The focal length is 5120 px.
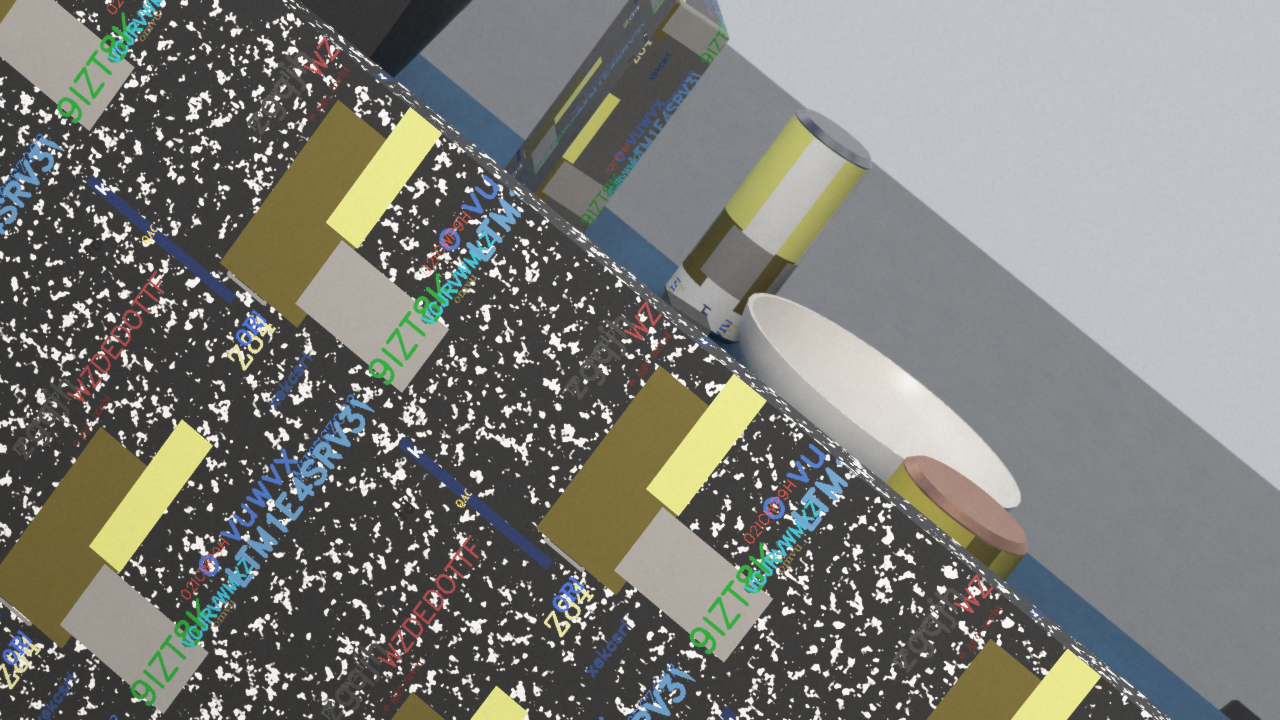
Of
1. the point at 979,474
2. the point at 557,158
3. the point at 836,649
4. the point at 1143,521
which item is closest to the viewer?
the point at 836,649

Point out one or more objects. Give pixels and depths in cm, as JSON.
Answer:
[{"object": "can", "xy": [771, 221], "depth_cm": 286.9}]

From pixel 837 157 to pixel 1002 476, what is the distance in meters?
0.200

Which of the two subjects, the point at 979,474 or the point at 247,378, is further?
the point at 979,474

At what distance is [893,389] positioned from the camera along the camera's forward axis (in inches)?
114.44

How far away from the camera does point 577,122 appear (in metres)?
2.706

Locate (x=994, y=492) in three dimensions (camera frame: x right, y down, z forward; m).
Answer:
(0.197, 0.074, 2.852)

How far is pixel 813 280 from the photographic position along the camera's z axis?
20.880ft

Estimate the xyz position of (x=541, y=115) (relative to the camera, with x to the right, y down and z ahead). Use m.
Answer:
(-0.119, -0.295, 6.177)

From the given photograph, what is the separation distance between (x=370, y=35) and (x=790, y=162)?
1.733ft

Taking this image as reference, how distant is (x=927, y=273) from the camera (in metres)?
6.840

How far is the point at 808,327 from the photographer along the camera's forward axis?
2888 mm

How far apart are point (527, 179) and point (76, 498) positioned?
0.736 meters

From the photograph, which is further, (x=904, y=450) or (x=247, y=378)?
(x=904, y=450)

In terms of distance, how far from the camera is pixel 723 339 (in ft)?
9.494

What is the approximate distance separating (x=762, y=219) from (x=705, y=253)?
0.132 feet

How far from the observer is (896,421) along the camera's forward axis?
2900 millimetres

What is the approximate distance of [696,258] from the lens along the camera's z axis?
9.484 ft
